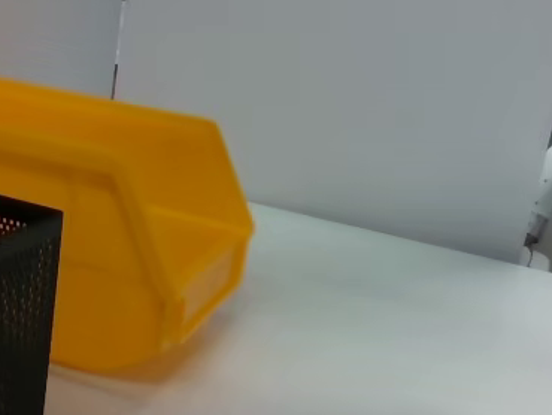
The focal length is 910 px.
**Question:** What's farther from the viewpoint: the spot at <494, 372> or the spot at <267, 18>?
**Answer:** The spot at <267, 18>, it's more distant.

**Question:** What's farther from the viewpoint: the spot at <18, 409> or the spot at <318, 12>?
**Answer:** The spot at <318, 12>, it's more distant.

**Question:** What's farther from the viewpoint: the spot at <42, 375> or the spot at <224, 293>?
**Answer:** The spot at <224, 293>, it's more distant.

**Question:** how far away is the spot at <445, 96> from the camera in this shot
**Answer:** It's 815 millimetres away.

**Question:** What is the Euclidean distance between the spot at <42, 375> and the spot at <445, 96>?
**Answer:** Just about 539 millimetres.

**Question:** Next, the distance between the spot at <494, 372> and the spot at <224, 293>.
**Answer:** It comes to 170 millimetres.

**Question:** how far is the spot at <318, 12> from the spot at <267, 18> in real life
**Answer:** Roughly 47 millimetres in a straight line.

